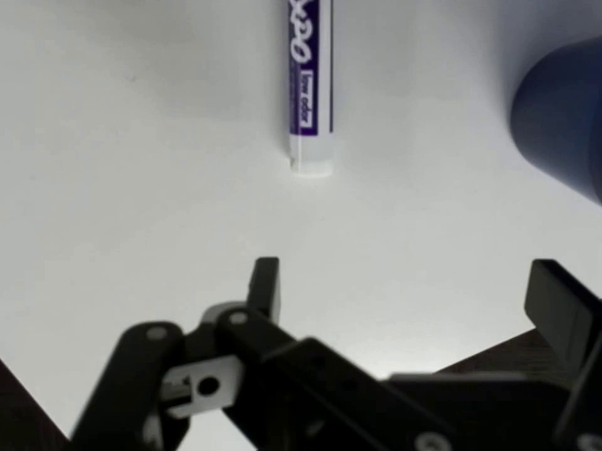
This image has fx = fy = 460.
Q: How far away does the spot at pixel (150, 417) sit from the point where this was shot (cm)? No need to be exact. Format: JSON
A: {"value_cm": 8}
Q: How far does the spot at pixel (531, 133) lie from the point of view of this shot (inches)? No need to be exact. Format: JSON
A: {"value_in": 7}
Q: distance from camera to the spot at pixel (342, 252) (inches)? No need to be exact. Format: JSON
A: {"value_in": 9}
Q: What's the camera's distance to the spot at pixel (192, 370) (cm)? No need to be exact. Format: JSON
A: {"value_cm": 11}
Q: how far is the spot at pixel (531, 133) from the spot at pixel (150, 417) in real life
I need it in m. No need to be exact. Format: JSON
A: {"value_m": 0.18}
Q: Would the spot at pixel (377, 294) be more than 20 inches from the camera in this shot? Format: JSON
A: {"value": false}
